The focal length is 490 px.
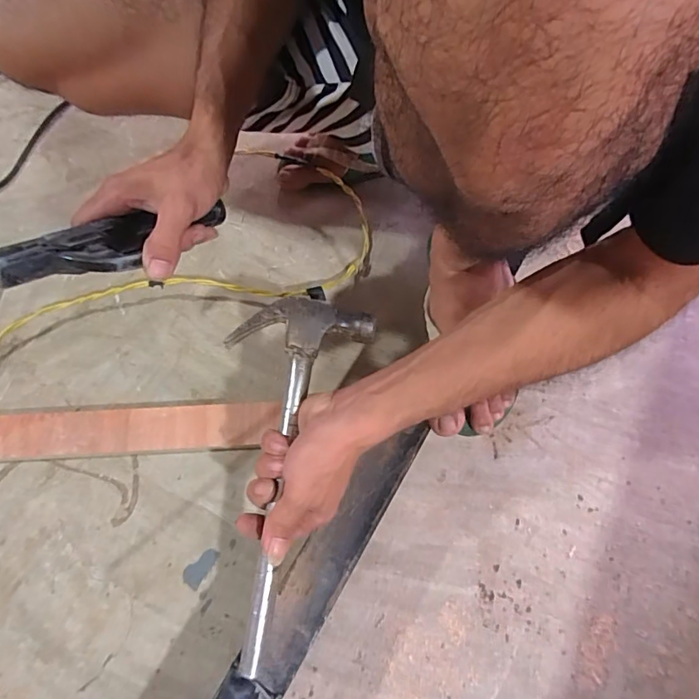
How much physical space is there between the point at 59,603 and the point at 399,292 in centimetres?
52.8

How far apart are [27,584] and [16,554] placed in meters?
0.035

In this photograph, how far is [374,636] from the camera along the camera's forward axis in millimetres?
511

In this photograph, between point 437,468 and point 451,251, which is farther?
point 437,468

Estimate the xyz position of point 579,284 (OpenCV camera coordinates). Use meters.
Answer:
(0.163, -0.046, 0.345)

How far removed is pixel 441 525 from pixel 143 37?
0.577m

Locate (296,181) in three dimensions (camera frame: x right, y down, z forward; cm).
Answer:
(-7.7, -24.4, 70.7)

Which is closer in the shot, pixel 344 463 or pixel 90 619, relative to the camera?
pixel 344 463

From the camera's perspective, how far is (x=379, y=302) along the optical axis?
65.2 centimetres

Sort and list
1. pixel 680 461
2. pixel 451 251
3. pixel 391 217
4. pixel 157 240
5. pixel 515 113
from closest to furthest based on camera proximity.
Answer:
pixel 515 113 < pixel 157 240 < pixel 451 251 < pixel 680 461 < pixel 391 217

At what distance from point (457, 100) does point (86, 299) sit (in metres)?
0.610

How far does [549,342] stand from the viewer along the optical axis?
0.346m

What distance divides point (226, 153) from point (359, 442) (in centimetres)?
27.2

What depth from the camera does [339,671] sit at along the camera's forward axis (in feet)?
1.641

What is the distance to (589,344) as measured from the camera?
34.0 centimetres

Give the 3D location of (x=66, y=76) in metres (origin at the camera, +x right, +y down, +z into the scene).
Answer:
(-0.271, -0.261, 0.466)

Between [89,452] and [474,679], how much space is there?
1.570 feet

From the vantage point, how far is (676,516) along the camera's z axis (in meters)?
0.560

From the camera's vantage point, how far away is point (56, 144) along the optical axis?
28.85 inches

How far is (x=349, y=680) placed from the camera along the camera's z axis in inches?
19.56

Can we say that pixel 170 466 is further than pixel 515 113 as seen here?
Yes

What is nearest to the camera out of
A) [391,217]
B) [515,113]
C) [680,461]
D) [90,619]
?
[515,113]

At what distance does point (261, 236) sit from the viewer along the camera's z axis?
683 millimetres
